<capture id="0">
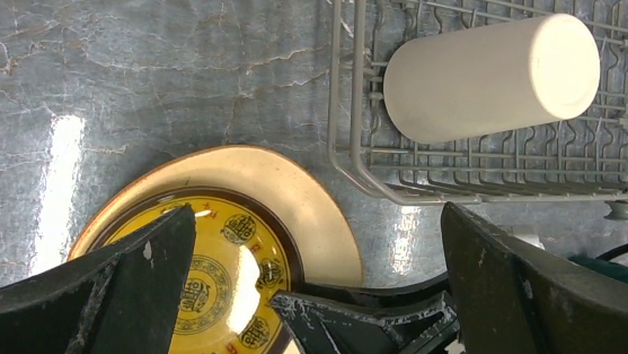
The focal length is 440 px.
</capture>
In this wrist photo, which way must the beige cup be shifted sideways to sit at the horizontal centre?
left

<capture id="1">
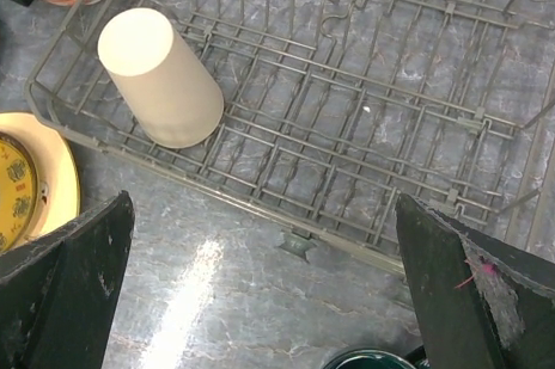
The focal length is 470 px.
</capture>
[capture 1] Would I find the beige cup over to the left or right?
left

